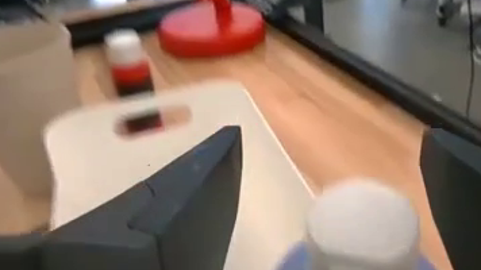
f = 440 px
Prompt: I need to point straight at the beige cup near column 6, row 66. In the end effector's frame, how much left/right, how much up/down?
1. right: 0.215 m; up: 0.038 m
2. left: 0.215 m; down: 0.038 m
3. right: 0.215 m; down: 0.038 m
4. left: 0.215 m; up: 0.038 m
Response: 2

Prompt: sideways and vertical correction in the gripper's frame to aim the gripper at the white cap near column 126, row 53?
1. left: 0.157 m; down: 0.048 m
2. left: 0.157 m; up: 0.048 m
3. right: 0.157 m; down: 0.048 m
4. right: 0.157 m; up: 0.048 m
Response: 1

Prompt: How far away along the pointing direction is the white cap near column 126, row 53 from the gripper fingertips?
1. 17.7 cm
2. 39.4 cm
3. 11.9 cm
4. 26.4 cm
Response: 4

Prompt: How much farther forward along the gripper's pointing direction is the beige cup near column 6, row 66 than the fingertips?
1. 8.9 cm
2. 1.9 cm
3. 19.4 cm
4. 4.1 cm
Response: 3

